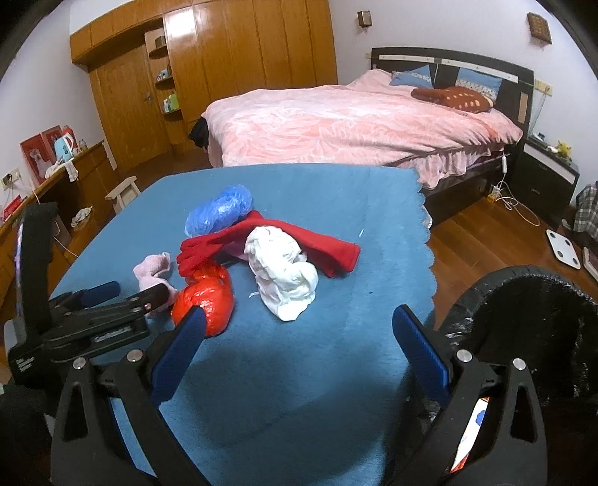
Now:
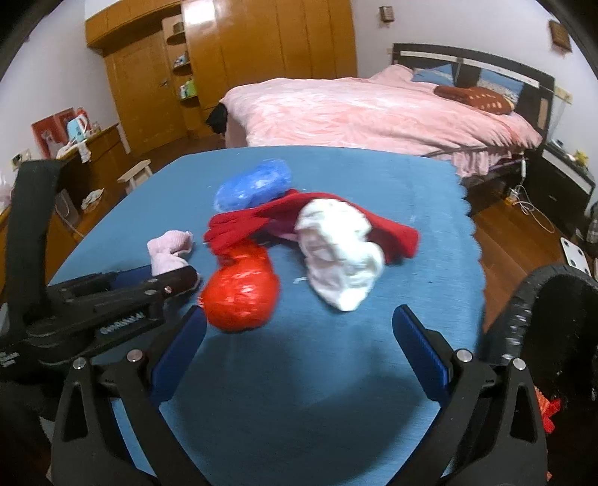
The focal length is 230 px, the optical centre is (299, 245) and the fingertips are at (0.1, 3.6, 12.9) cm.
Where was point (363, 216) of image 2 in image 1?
[295, 240]
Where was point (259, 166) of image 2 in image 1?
[223, 192]
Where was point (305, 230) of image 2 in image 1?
[249, 253]
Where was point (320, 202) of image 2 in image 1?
[260, 229]
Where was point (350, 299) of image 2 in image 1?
[292, 310]
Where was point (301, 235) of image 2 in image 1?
[248, 257]
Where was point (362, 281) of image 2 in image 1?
[301, 295]
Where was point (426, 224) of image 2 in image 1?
[374, 237]
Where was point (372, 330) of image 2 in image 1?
[312, 336]
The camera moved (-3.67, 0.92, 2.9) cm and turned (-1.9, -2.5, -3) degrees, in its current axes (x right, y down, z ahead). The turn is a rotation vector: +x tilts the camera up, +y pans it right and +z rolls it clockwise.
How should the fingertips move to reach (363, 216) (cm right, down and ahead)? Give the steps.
In image 1: (295, 240)
Lens distortion: small
Corrected for the turn = (295, 240) rotated by (1.9, 2.5, 3) degrees = (306, 232)
Parallax in x = 306 − 363 = -57 px
Pixels from centre = 306 − 299 = 7 px
Depth = (focal length × move right − pixels from centre × move ahead) / parallax = (230 × (-3.67) − 7 × 2.9) / (-57) = (-844.1 − 20.3) / (-57) = -864.4 / (-57) = 15.2 cm
Right of the camera = (x − centre x) × depth / focal length = (363 − 299) × 15.2 / 230 = 4.2 cm
Down from the camera = (y − centre y) × depth / focal length = (216 − 245) × 15.2 / 230 = -1.9 cm
From the fingertips = (right, down, depth) − fingertips = (4.2, -1.9, 15.2) − (0.1, 3.6, 12.9) = (4.1, -5.5, 2.3) cm
Would closing now pinch that exact spot? no
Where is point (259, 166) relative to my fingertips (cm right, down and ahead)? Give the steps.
In image 1: (223, 192)
Lens distortion: too large to triangulate
Depth ≈ 25.1 cm
Right of the camera ≈ -4.6 cm
Down from the camera ≈ -9.1 cm
From the fingertips = (right, down, depth) − fingertips = (-4.6, -9.1, 25.1) − (0.1, 3.6, 12.9) = (-4.7, -12.7, 12.2) cm
Would closing now pinch that exact spot? no
